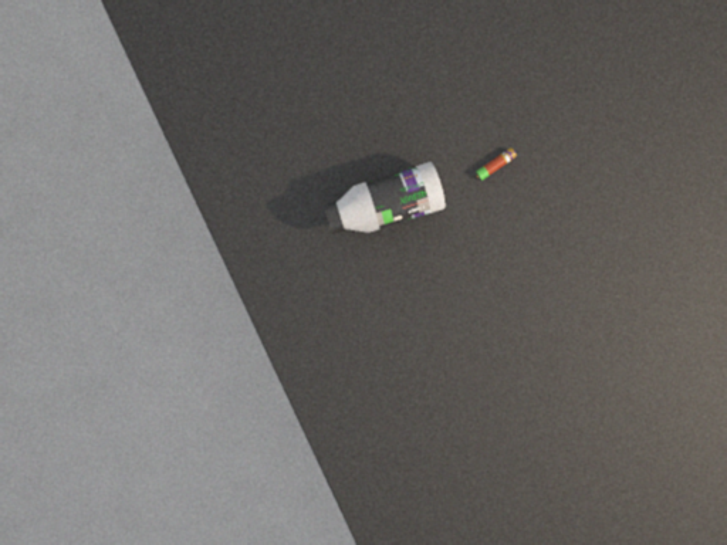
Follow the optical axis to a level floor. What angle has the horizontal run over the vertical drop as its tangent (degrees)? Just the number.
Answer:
2
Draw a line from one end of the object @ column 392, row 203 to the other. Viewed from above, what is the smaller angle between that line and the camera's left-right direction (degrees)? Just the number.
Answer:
18
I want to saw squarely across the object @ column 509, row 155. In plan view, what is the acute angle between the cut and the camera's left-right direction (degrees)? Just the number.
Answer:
56
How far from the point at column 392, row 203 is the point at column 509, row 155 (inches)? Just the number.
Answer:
5.4
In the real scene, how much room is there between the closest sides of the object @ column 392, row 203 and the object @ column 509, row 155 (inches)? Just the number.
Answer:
1.7
